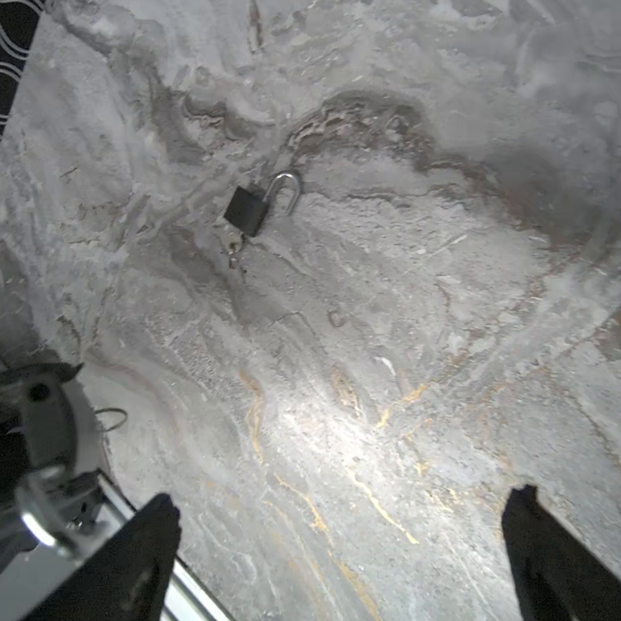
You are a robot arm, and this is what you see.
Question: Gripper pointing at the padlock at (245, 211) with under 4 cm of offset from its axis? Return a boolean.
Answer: False

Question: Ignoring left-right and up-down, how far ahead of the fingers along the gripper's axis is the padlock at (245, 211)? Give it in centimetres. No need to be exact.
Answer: Approx. 24 cm

